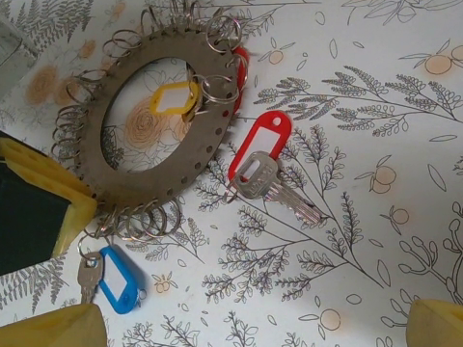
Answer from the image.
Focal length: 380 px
Q: To the gripper's fingertips, which is closer: the wallpaper at (x=408, y=56) or the yellow tag at (x=173, y=98)?
A: The wallpaper.
Q: Going by the photo, to move the blue key at (x=119, y=284) to where the wallpaper at (x=408, y=56) is, would you go right or left?
A: Right.
Q: Picture-wise, does getting the wallpaper at (x=408, y=56) to the blue key at (x=119, y=284) require moving it down or up?
A: Down.
